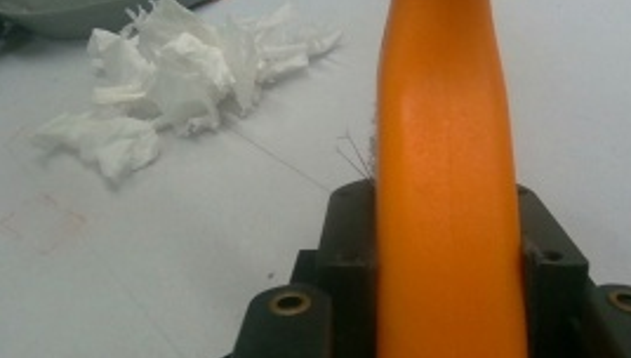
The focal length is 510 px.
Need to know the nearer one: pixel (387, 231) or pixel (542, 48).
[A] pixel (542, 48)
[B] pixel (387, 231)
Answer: [B]
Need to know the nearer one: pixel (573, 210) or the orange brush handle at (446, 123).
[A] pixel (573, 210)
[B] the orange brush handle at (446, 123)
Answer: [B]
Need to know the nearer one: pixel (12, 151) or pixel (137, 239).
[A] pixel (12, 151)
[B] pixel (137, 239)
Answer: [B]
